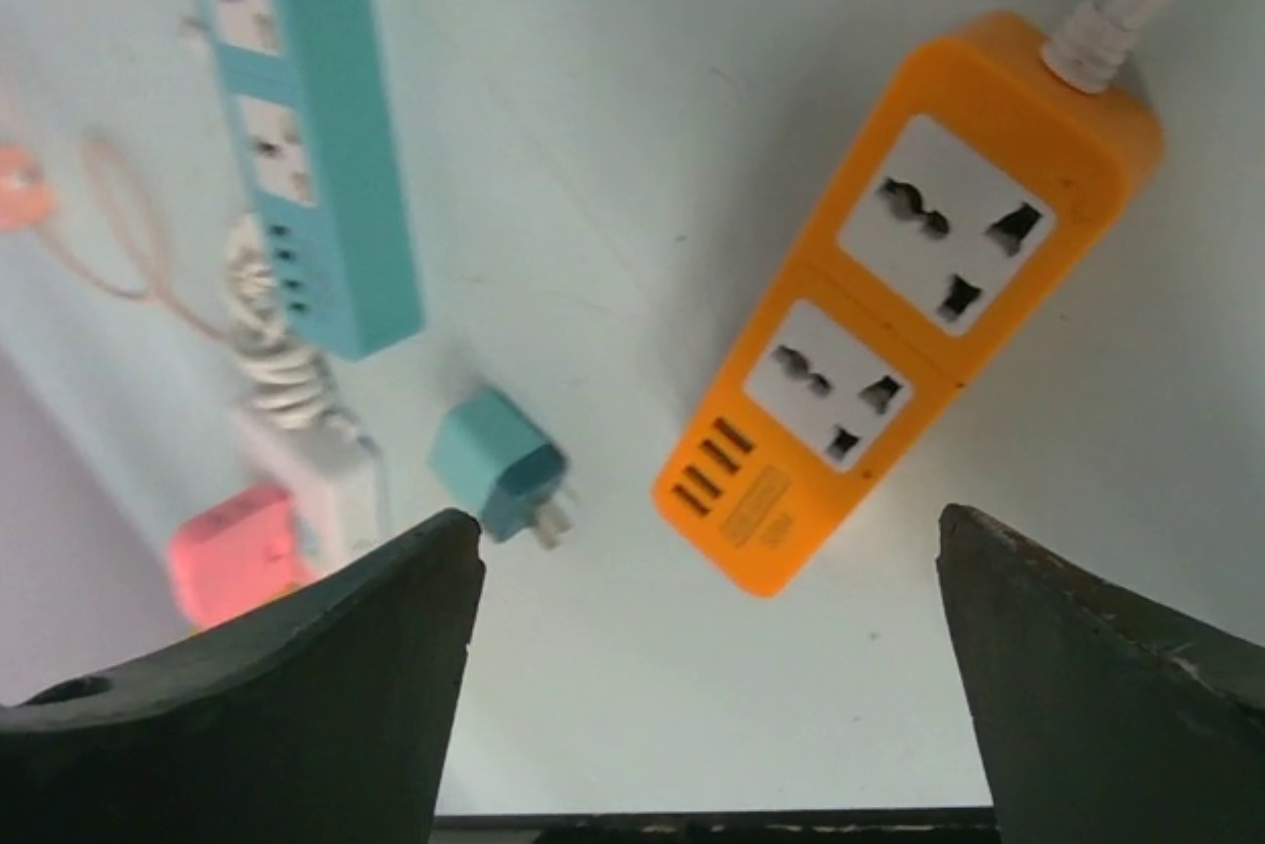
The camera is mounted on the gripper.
**is the orange power strip over 8 centimeters wide**
No

**I'm trying to figure out if the orange power strip or the small teal charger is closer to the camera. Which?**
The orange power strip

